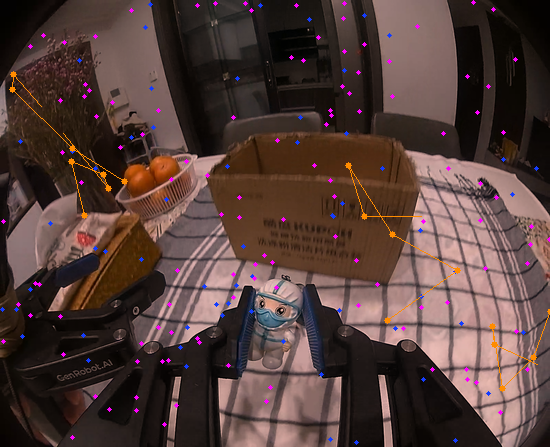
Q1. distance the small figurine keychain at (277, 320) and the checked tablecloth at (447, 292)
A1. 27cm

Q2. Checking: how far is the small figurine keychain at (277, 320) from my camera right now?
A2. 10cm

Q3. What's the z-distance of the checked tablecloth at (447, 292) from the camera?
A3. 22cm

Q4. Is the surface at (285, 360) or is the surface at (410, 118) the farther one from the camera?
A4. the surface at (410, 118)

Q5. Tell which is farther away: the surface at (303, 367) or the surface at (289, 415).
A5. the surface at (303, 367)

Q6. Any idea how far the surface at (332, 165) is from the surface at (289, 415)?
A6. 34cm

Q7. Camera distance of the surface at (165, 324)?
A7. 26cm

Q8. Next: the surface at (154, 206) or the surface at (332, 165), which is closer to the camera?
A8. the surface at (332, 165)

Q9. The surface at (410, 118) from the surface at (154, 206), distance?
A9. 84cm

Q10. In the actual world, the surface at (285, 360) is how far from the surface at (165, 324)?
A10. 18cm

